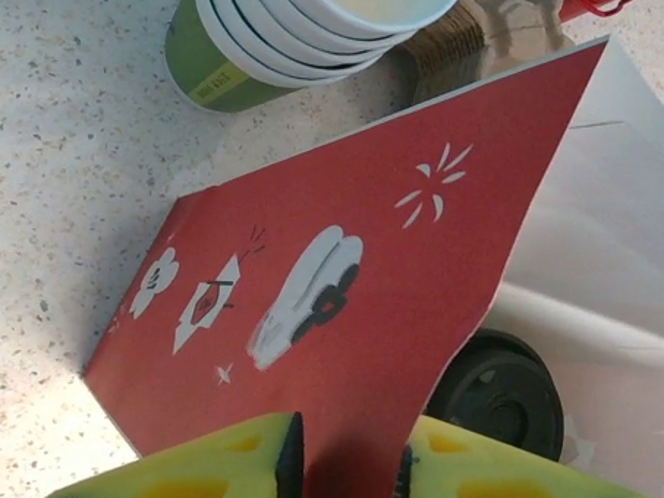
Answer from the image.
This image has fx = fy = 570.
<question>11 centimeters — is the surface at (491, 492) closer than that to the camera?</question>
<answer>yes</answer>
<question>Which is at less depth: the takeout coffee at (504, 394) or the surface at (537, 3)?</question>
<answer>the takeout coffee at (504, 394)</answer>
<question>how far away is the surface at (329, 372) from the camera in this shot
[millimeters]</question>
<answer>110 millimeters</answer>
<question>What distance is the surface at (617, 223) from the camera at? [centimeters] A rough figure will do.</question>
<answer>17 centimeters</answer>
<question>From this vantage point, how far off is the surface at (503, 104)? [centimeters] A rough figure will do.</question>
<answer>11 centimeters</answer>
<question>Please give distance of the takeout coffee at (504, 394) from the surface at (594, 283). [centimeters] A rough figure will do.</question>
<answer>7 centimeters</answer>
